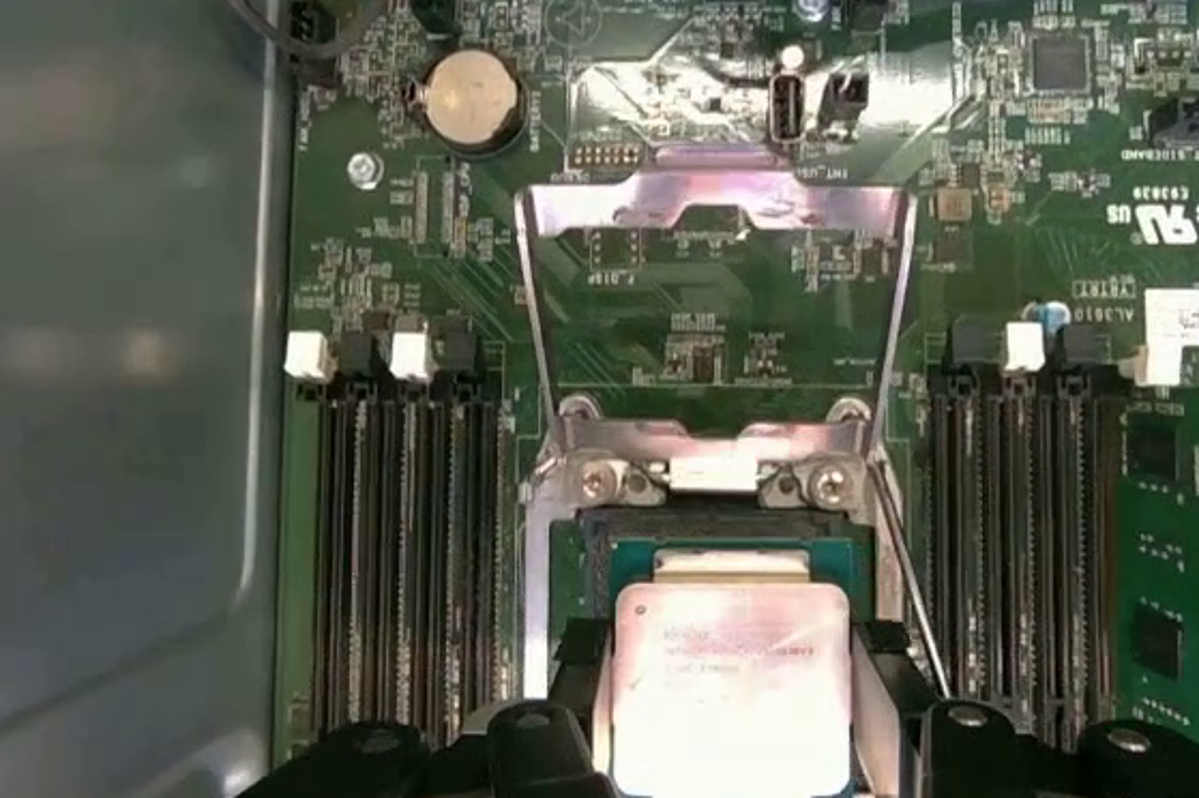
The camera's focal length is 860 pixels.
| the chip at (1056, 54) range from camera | 17.6 centimeters |
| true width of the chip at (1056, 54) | 1.1 centimeters |
